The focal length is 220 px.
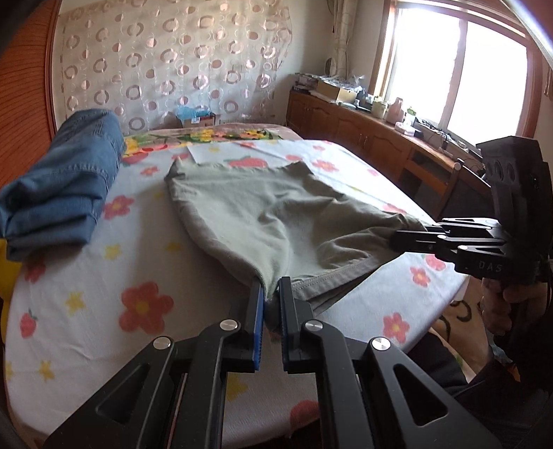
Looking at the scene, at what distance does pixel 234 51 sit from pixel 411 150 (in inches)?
65.78

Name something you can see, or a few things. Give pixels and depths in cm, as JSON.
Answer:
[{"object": "flowered bed sheet", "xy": [102, 304], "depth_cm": 14.0}]

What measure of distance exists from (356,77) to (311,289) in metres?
2.129

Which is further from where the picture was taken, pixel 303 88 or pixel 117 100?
pixel 303 88

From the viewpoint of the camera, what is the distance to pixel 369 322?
175mm

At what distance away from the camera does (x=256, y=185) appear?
10.81 inches

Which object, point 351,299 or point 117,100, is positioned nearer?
point 351,299

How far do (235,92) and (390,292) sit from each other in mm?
2103

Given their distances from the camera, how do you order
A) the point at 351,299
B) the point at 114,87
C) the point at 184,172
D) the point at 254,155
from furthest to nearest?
the point at 114,87, the point at 254,155, the point at 184,172, the point at 351,299

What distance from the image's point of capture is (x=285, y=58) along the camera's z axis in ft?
5.563

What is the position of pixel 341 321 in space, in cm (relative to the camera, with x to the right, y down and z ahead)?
(5.8, 8.6, 17.4)

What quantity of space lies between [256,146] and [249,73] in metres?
1.786

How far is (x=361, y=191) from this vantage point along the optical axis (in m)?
0.359

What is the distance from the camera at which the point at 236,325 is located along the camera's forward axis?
7.6 cm

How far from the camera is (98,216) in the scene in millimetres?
208

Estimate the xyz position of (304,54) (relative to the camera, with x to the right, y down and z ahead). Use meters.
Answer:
(0.295, -1.750, 1.727)

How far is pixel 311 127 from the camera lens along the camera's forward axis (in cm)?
188.5

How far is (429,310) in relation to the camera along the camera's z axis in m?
0.190
